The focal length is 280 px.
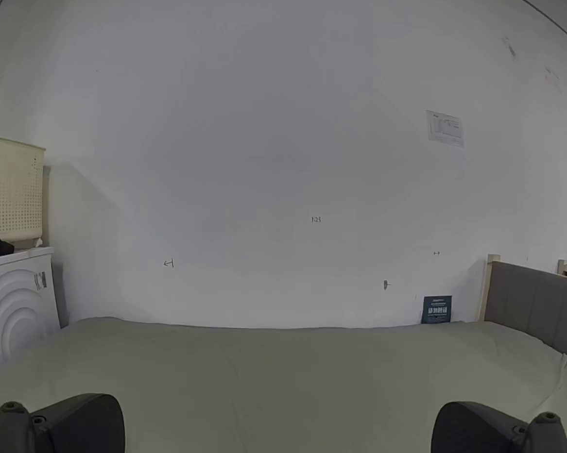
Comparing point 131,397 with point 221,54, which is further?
point 221,54

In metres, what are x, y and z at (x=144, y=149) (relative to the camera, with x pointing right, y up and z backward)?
(-0.632, 0.376, -1.152)

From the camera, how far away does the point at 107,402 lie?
0.07 m

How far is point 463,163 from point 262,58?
112.2 cm

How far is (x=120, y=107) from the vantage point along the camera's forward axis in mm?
1141

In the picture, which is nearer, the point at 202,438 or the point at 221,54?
the point at 202,438

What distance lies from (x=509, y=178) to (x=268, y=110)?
4.575 feet

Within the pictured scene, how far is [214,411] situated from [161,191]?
0.95 meters

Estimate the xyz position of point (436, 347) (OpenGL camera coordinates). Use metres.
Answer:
(0.589, -0.441, -0.875)

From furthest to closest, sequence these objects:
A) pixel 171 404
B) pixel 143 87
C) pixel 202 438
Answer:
pixel 143 87 > pixel 171 404 > pixel 202 438

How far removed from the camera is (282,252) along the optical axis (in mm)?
1184

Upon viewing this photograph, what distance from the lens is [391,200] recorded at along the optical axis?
1.21 metres

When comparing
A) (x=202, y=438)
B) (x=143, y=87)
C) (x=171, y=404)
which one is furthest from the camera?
(x=143, y=87)

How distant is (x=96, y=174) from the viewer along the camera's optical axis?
44.84 inches

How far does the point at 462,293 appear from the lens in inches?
48.58

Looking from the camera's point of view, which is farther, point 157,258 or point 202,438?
point 157,258

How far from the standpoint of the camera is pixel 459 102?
1.24 metres

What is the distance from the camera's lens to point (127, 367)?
2.206ft

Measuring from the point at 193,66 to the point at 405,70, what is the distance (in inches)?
41.15

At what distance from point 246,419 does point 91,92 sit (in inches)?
63.48

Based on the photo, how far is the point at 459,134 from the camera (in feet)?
4.07

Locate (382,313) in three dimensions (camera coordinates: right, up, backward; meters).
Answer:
(0.475, -0.401, -1.208)

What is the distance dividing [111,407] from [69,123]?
163.1cm
